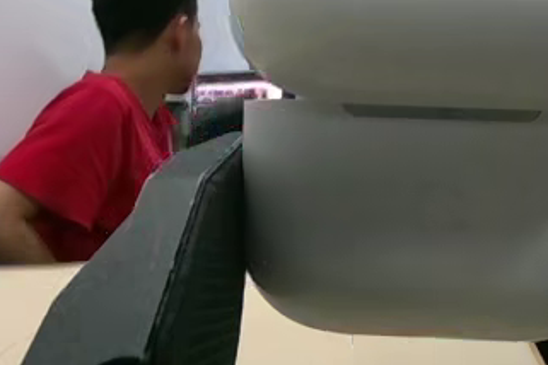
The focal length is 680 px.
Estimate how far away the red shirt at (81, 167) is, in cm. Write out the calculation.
Real size ≈ 23.1 cm
Opposite edges: (34, 225), (137, 100)
Size in pixels = sqrt((137 - 34)^2 + (225 - 100)^2) = 162 px
Depth = focal length * real size / size in pixels = 680 * 23.1 / 162 = 97.0 cm
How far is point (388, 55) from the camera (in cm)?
7.9
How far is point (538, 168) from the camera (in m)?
0.085
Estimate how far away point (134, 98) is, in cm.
104.2
